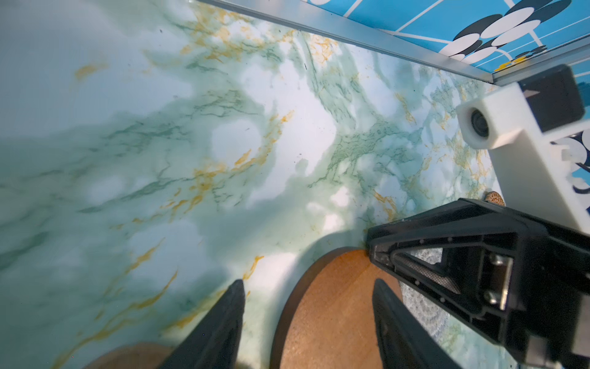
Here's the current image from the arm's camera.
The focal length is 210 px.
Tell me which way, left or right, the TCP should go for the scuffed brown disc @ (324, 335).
Right.
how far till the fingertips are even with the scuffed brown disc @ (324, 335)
0.7 centimeters.
